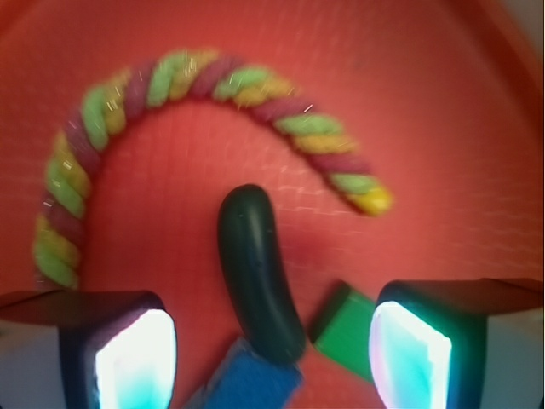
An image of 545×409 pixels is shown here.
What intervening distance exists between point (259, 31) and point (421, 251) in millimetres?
124

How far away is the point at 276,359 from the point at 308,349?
0.026 meters

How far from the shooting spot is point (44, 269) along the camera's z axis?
0.346ft

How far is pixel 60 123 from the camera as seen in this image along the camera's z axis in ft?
0.392

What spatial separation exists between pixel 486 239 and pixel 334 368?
0.096 metres

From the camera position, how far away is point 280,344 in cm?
10.4

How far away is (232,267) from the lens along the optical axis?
4.08 inches

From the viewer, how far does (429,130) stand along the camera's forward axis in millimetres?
125

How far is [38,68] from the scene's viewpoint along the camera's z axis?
0.118 metres

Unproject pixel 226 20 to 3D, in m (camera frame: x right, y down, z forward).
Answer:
(-0.014, -0.083, 0.120)

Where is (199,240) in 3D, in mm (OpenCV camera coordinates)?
(-26, 14, 123)

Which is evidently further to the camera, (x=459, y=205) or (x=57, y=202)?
(x=459, y=205)

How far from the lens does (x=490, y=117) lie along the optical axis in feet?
0.412

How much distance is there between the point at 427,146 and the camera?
0.125m

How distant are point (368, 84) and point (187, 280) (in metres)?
0.119

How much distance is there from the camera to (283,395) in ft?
0.356

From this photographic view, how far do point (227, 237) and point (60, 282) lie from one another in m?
0.072

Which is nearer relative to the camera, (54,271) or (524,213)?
(54,271)

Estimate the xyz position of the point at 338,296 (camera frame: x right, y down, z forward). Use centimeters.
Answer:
(3.4, 3.8, 12.1)

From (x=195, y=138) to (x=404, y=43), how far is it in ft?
0.343
